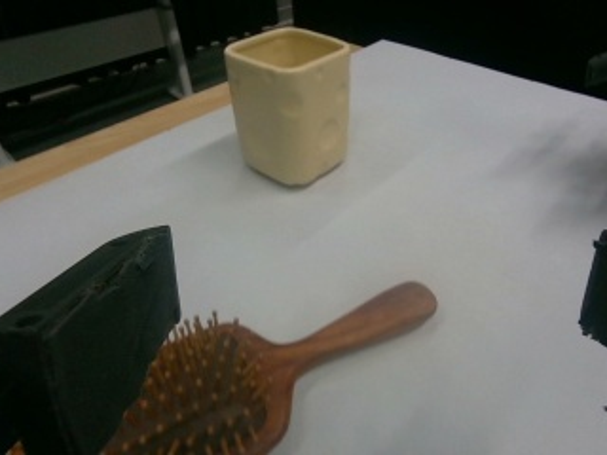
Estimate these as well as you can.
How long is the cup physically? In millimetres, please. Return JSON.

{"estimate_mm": 141}

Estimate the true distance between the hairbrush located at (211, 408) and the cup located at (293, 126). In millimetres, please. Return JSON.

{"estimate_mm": 213}

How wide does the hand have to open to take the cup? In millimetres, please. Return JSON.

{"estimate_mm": 99}

